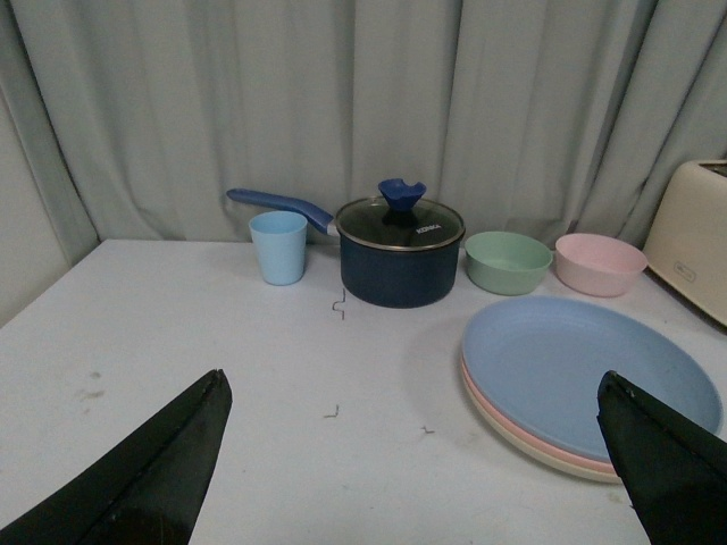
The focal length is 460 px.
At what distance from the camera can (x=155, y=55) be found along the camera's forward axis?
54.8cm

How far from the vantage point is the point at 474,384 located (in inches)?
16.36

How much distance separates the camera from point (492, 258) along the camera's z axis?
68.6 centimetres

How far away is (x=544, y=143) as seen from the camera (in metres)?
0.623

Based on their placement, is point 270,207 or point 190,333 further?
point 270,207

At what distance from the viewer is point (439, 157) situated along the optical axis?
63.1cm

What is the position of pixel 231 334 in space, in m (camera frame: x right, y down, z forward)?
(-0.154, 0.064, 0.529)

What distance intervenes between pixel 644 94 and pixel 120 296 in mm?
727

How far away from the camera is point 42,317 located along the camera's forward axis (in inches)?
21.77

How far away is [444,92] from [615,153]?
25.6 centimetres

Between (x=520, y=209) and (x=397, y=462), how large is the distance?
450 millimetres

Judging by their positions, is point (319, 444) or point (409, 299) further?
point (409, 299)

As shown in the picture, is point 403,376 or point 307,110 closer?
point 403,376

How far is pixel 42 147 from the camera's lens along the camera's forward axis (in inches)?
23.23

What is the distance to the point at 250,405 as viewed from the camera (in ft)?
1.427

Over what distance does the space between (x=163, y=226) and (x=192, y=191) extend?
0.095 metres

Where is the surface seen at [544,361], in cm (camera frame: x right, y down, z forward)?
(19.4, 8.8, 48.2)

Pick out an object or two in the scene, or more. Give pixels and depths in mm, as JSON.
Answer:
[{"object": "blue plate", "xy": [585, 368], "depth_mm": 475}]
